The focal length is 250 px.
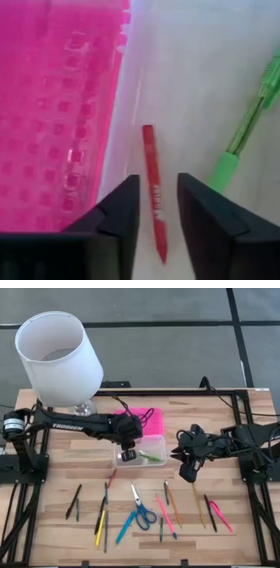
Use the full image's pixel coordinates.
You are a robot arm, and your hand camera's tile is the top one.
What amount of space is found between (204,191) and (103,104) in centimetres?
11.3

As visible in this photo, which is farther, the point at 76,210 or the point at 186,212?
the point at 76,210

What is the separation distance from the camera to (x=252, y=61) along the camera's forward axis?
17.1 centimetres

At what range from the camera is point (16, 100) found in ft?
0.615

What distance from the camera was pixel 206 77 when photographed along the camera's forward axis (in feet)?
0.567

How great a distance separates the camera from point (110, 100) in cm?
17.9

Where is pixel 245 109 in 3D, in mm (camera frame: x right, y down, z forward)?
(70, -20, 168)

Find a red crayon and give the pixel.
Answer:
(154, 194)

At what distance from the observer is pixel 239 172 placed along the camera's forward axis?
0.165 metres

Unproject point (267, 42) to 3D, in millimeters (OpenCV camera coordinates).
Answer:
(87, -66, 171)

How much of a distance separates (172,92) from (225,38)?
2.07 inches

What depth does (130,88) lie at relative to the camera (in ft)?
0.576

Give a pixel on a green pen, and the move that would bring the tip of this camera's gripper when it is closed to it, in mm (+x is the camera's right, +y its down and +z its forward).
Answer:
(256, 117), offset (67, -35, 55)

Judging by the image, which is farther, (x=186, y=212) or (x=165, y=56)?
(x=165, y=56)

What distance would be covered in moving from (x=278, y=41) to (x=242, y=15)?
1.20 inches

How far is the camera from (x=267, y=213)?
0.527ft

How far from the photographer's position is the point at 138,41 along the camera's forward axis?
7.04 inches

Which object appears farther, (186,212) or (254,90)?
(254,90)

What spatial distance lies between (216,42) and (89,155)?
118 mm
